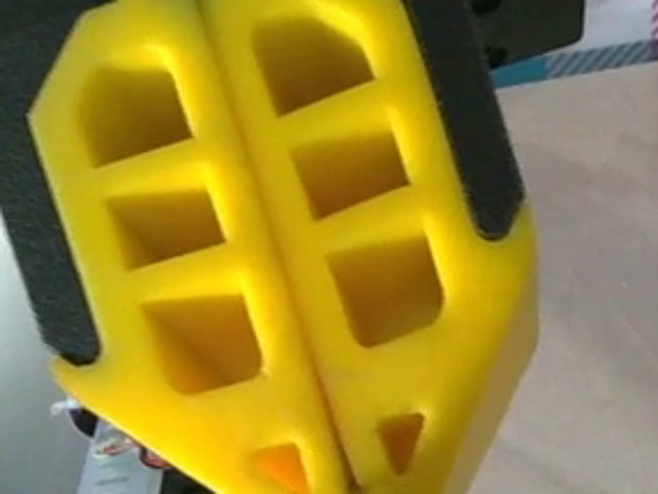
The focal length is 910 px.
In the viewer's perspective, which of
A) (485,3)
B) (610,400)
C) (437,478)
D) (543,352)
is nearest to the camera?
(437,478)

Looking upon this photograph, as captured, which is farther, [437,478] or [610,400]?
[610,400]

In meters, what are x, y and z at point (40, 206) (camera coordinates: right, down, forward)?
(-0.028, -0.004, 0.093)

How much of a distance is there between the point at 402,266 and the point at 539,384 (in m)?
0.391

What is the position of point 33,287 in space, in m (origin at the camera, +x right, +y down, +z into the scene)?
(-0.029, 0.004, 0.092)

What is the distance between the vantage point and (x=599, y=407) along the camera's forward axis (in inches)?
17.35

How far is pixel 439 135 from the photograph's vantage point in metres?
0.088

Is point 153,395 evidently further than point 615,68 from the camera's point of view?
No

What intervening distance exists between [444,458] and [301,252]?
0.080 feet

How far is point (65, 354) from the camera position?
3.59 inches

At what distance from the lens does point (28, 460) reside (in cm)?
50.1

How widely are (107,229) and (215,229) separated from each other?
0.43 inches

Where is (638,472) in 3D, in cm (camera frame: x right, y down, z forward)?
(14.4, 10.5, 40.6)

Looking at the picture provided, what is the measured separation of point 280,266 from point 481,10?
0.068 metres

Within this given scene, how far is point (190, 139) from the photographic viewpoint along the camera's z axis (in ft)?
0.297

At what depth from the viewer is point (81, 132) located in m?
0.092

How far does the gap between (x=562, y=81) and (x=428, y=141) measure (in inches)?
24.77

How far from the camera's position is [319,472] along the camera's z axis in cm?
8.8

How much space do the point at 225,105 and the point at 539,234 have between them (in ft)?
1.586

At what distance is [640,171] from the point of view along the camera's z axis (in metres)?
0.578

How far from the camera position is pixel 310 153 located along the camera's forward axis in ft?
0.296

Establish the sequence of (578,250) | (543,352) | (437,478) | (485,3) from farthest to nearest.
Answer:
(578,250)
(543,352)
(485,3)
(437,478)
